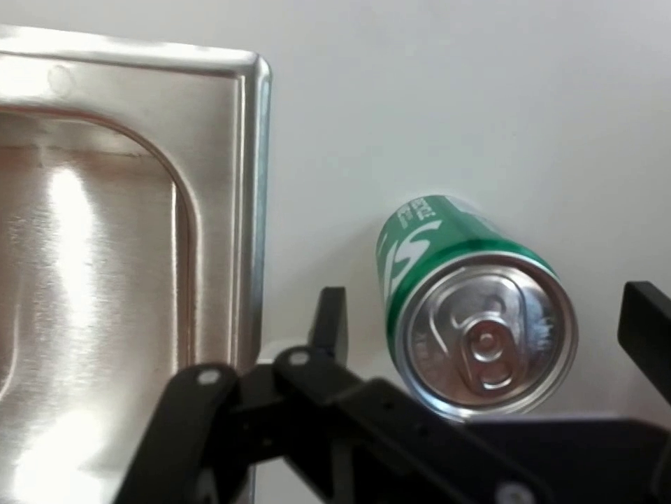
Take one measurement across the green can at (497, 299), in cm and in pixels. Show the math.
Real size ≈ 5.8 cm
Opposite edges: (386, 316), (564, 290)
Size in pixels = sqrt((564 - 386)^2 + (316 - 290)^2) = 180 px
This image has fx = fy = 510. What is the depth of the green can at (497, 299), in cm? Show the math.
Distance from the camera = focal length * real size / size in pixels = 510 * 5.8 / 180 = 16.4 cm
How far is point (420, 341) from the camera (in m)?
0.163
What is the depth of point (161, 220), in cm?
24.8
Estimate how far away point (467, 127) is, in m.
0.248
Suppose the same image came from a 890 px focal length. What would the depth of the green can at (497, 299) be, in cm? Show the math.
Distance from the camera = focal length * real size / size in pixels = 890 * 5.8 / 180 = 28.7 cm
